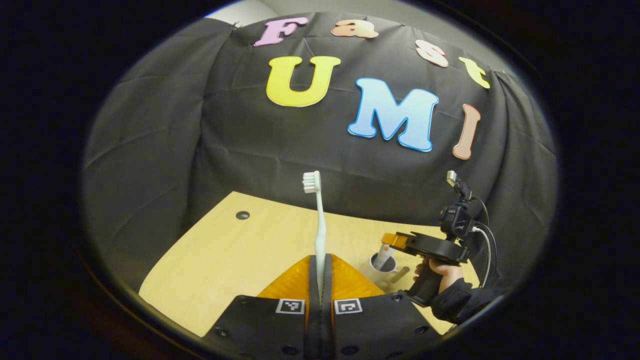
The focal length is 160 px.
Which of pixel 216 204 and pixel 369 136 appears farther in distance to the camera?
pixel 216 204

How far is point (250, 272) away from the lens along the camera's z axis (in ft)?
1.243

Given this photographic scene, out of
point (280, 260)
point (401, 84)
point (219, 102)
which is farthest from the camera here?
point (219, 102)

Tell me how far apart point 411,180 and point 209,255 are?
916mm

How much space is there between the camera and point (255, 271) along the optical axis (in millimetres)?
389

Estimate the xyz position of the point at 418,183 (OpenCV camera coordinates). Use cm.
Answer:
(49.0, 0.8, 68.0)

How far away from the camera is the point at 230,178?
804 millimetres

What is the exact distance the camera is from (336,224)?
683mm

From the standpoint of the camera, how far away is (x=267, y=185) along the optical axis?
0.800m

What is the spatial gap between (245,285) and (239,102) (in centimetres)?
88.4

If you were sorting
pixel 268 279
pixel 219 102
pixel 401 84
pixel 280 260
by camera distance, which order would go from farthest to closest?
pixel 219 102 > pixel 401 84 > pixel 280 260 > pixel 268 279

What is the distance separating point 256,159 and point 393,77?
83.6 cm

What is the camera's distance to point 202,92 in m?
0.587

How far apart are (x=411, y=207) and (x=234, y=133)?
1.034m

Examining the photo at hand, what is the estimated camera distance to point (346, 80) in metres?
0.586

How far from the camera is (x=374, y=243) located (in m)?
0.586

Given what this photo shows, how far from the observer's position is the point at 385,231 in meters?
0.673

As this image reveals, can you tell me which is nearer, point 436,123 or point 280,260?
point 280,260

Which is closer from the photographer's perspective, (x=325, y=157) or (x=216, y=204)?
(x=325, y=157)

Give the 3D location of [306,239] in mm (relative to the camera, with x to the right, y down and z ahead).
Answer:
(-54, 247, 568)

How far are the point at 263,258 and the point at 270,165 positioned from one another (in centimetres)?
49.8

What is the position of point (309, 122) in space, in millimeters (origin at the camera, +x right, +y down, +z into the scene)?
(-48, -310, 672)

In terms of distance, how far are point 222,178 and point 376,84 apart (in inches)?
39.59
